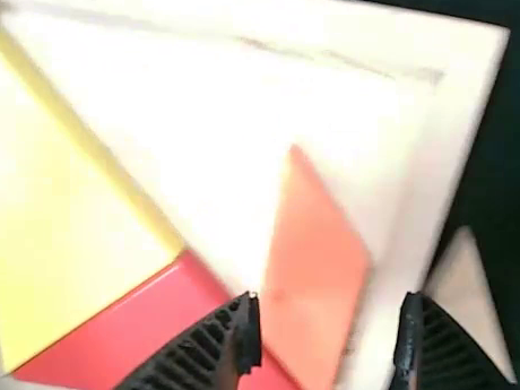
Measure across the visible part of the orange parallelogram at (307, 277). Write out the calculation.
Actual size ≈ 2.7 cm
Edges: (266, 269), (363, 288)
Size in the image = √((363 - 266)² + (288 - 269)²) = 99 px
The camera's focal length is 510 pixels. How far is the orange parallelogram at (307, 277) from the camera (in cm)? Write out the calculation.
Distance = focal length · actual size / size in the image = 510 · 2.7 / 99 = 13.9 cm
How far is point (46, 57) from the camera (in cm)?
11.5
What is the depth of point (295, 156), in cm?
12.4
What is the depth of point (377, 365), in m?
0.15
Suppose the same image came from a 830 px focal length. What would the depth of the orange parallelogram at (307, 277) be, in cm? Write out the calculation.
Distance = focal length · actual size / size in the image = 830 · 2.7 / 99 = 22.6 cm
